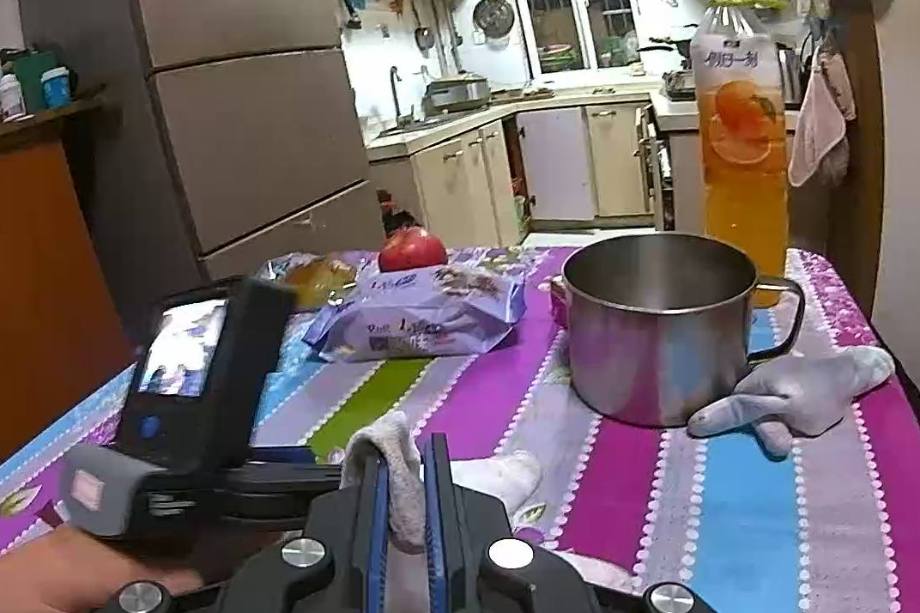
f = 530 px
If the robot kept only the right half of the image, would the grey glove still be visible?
Yes.
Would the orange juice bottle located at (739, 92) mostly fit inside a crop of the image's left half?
No.
